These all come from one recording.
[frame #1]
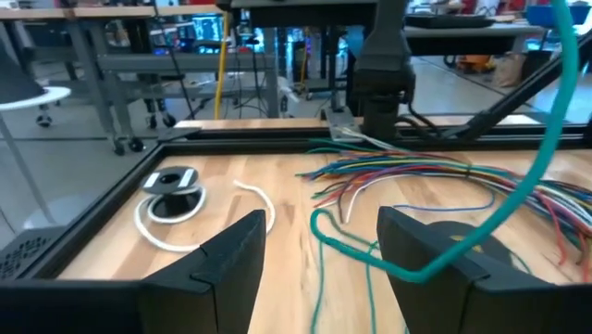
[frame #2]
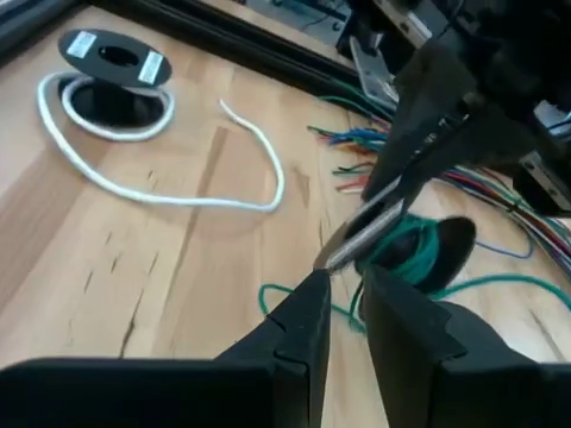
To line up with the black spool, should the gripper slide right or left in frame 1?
Left.

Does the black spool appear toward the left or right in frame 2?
Left.

